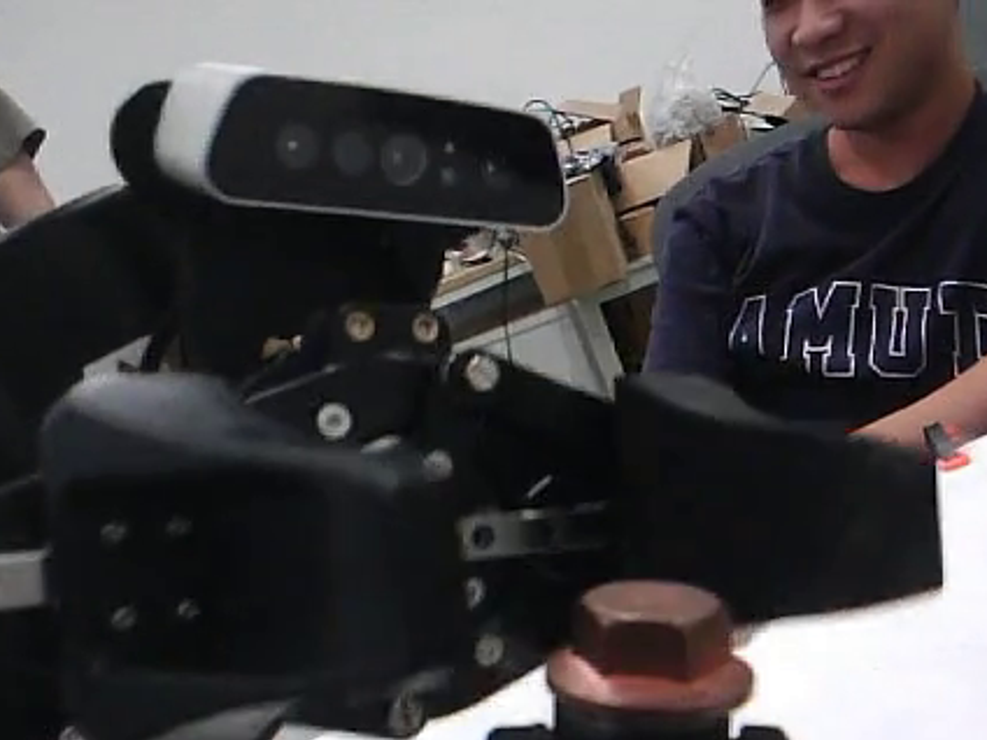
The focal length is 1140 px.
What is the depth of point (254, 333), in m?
0.190
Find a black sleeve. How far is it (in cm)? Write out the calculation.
Location: (692, 308)
Edge pixels: (660, 283), (729, 290)
Size in the image = √((729 − 660)² + (290 − 283)²) = 69 px
Real size ≈ 6.9 cm
Distance = focal length × real size / size in the image = 1140 × 6.9 / 69 = 114.0 cm
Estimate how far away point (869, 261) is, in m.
0.986
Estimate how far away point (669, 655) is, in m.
0.106
